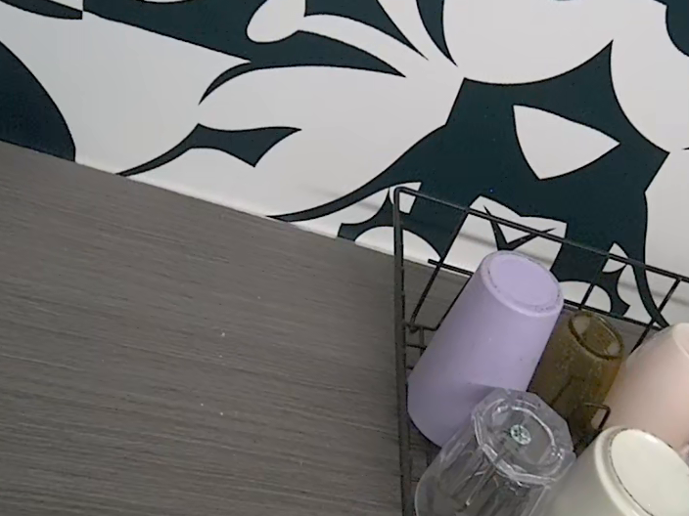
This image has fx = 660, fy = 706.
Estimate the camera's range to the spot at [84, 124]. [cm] Its depth is about 65 cm.
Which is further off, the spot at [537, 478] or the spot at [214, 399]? The spot at [214, 399] is further.
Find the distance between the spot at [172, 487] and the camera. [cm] The depth is 43 cm.
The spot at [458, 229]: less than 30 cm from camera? no
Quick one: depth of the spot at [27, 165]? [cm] 61 cm.
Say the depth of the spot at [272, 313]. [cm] Around 57 cm.
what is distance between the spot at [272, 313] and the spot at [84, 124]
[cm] Straight line: 26 cm.
